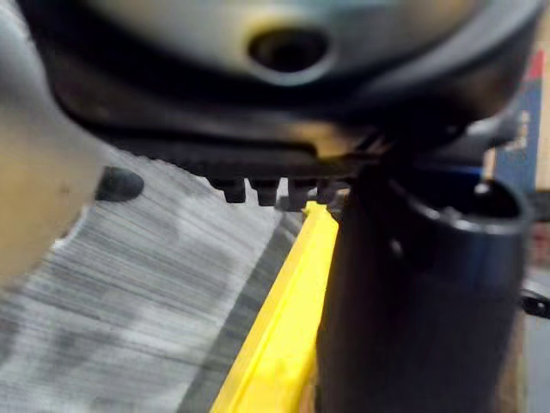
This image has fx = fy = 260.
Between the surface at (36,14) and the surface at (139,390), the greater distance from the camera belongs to the surface at (139,390).
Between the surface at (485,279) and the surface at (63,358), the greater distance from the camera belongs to the surface at (63,358).
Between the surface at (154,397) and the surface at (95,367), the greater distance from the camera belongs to the surface at (154,397).
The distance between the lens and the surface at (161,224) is 63.2 centimetres.
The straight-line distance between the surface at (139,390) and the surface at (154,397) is 5.0 centimetres.
